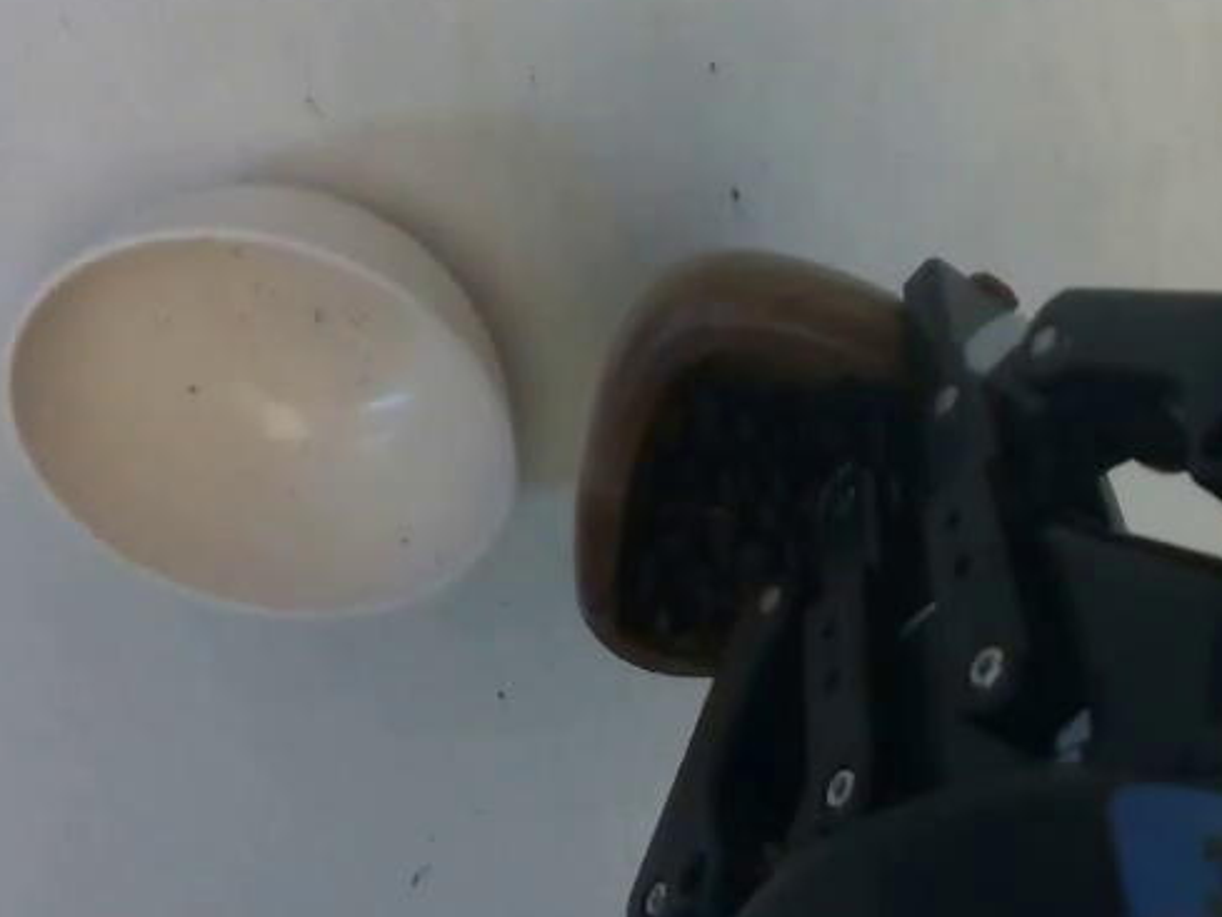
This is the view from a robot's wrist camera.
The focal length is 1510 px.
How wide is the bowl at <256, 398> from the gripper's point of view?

11.6 cm

